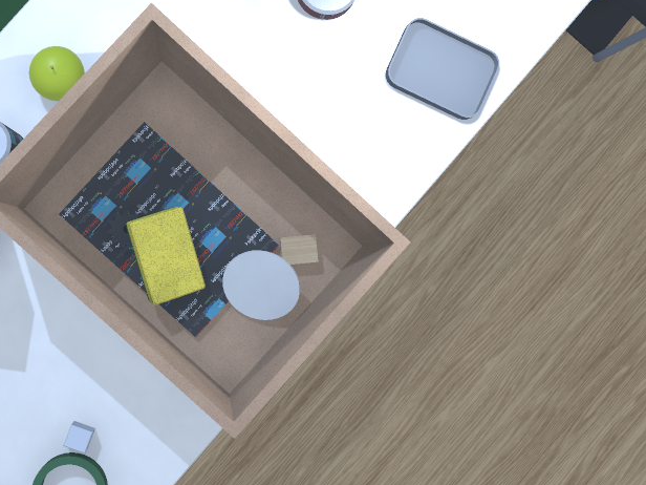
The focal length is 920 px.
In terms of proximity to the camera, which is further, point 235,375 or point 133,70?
point 235,375

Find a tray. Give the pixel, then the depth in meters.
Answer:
(443,68), 1.294 meters

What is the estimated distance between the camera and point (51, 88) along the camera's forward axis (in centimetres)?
117.3

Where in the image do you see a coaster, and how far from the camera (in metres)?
(261,285), 1.220 metres

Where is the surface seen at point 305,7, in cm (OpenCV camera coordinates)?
(-2.4, -31.9, 125.6)

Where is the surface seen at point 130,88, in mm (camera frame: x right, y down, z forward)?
(-255, -204, 1212)

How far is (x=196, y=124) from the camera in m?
1.250

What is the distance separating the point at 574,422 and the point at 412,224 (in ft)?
2.028

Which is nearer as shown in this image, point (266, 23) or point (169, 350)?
point (169, 350)

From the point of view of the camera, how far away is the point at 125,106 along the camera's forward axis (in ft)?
4.064

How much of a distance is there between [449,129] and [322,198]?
0.751 feet

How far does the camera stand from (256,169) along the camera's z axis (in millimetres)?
1259

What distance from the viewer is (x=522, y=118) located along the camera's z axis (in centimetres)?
224.5

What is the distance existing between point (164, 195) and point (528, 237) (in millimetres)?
1233

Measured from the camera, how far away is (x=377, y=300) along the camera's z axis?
2193 mm

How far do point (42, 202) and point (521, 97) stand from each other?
1366mm

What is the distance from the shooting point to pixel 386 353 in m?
2.193

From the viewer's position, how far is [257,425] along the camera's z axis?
2152 millimetres

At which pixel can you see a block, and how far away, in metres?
(299, 249), 1.242 metres
